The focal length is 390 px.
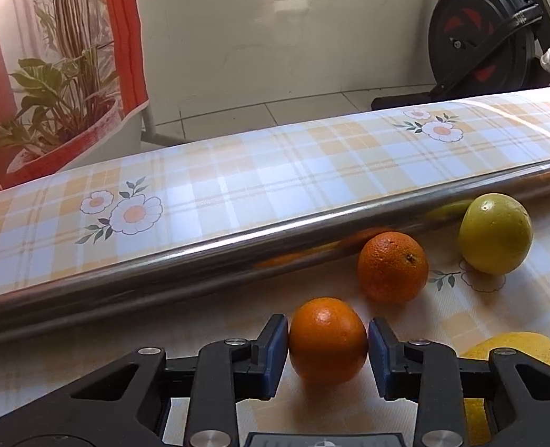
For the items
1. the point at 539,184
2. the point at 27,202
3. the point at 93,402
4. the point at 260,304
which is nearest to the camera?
the point at 93,402

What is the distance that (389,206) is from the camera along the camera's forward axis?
0.709 feet

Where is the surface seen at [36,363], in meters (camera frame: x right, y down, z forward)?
(-0.135, 0.075, 0.180)

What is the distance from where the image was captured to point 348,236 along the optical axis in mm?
210

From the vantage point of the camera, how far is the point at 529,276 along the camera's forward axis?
0.686 ft

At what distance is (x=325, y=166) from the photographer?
295 mm

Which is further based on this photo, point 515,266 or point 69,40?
point 69,40

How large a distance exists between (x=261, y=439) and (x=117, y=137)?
1.017 meters

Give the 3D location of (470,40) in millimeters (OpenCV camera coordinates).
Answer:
(598, -587, 1038)

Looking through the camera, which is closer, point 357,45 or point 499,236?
point 499,236

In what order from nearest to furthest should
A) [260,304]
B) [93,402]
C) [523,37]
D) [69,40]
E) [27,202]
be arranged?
[93,402] < [260,304] < [27,202] < [69,40] < [523,37]

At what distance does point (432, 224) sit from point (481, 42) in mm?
1060

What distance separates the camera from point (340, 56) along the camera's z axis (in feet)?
4.368

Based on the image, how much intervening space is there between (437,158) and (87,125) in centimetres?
81.2

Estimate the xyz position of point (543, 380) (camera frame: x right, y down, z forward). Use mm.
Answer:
(61, 37, 70)

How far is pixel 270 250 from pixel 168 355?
0.076 m

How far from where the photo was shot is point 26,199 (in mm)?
287

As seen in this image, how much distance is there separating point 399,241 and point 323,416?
94 mm

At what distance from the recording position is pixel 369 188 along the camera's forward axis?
0.273 metres

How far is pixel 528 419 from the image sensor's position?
5.5 centimetres

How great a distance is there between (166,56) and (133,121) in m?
0.267

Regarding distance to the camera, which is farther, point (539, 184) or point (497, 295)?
point (539, 184)

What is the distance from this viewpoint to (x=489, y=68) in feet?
3.274
